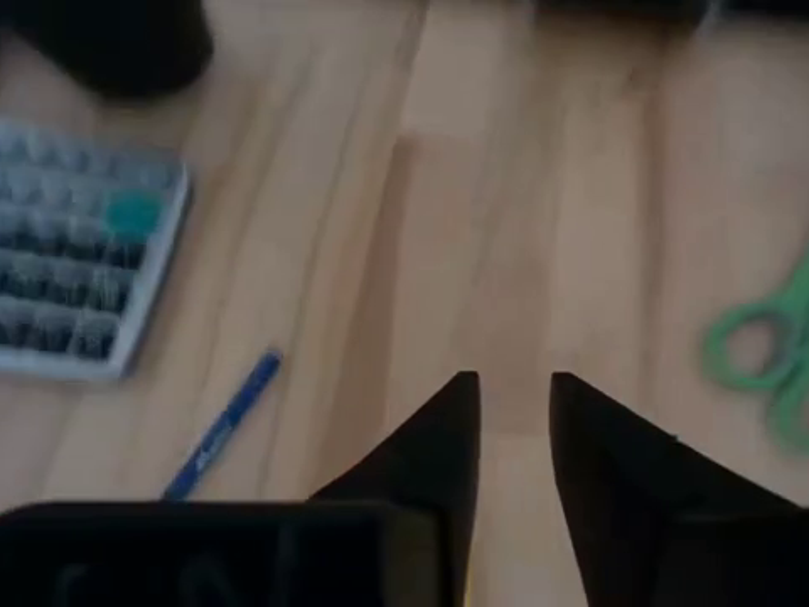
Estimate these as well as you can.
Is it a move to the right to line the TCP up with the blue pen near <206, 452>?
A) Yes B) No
B)
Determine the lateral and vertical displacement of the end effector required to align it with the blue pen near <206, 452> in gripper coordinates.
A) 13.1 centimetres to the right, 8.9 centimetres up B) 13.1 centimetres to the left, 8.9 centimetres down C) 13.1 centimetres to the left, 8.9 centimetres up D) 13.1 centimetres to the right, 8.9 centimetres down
B)
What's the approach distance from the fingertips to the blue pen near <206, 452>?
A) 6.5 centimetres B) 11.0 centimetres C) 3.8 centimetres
B)
